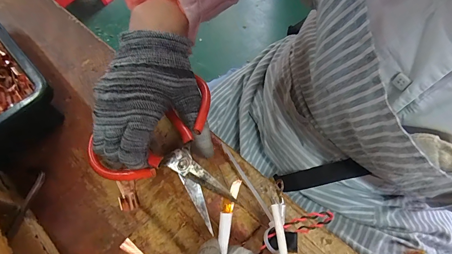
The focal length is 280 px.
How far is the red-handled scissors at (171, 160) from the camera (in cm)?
23.4
